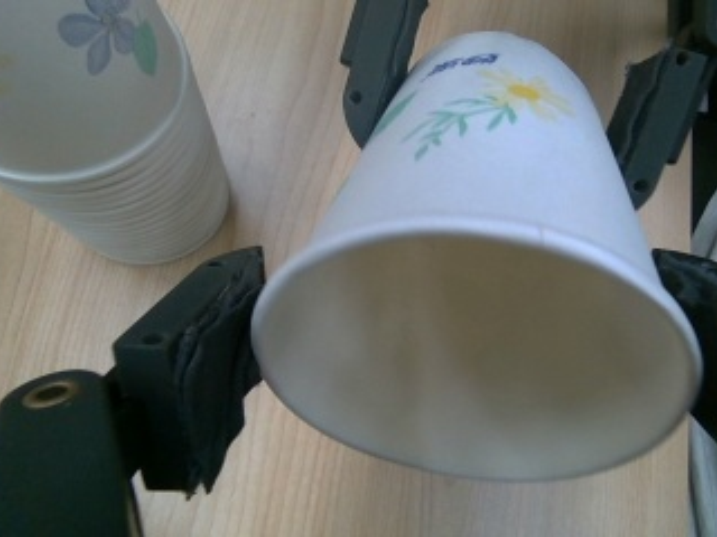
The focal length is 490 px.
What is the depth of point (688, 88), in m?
0.103
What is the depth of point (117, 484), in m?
0.051
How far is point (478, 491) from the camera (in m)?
0.228
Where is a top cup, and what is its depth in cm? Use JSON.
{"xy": [57, 70], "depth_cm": 10.6}
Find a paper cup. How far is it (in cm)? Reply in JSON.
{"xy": [433, 379], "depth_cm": 10.0}
